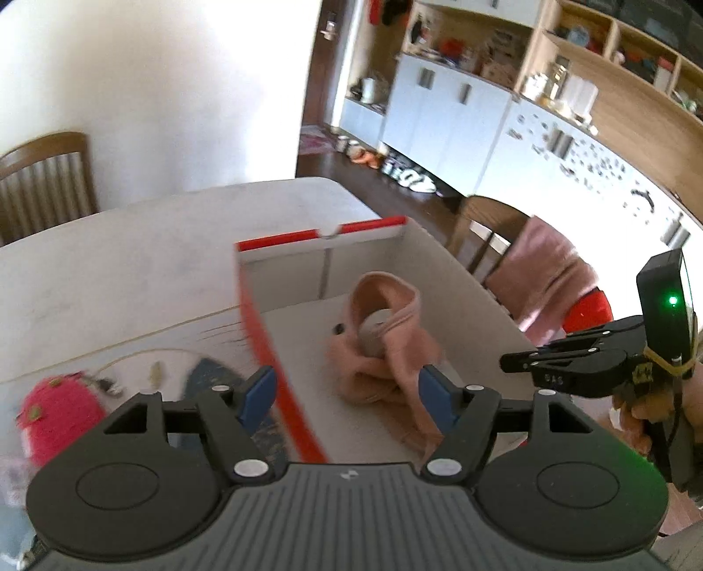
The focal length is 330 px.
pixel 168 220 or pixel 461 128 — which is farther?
pixel 461 128

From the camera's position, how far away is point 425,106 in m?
2.01

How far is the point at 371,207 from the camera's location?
2.07m

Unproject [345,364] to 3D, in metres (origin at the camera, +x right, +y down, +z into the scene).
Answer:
(-0.002, 0.065, 0.294)

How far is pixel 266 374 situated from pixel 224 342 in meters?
0.24

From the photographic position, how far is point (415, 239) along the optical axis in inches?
14.75

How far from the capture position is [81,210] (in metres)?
0.84

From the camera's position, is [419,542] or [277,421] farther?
[277,421]

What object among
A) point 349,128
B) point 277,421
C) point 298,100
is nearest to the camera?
point 277,421

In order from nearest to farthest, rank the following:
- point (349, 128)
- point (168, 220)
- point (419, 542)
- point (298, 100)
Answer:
1. point (419, 542)
2. point (168, 220)
3. point (298, 100)
4. point (349, 128)

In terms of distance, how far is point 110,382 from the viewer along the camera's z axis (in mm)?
264

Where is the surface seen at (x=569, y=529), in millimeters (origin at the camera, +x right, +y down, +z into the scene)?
(37, 40, 35)

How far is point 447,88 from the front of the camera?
1.82 metres

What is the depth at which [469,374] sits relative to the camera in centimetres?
32.8

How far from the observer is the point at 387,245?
0.38m

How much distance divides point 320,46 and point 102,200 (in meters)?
2.42

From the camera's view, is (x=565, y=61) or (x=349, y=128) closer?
(x=565, y=61)

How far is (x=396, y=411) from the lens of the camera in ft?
1.00

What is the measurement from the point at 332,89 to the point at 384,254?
9.610 ft

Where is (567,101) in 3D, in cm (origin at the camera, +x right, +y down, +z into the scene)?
(132.3, -115.2, 139.2)

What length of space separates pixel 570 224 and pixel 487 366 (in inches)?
64.80

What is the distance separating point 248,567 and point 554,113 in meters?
2.00

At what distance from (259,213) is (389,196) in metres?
1.84
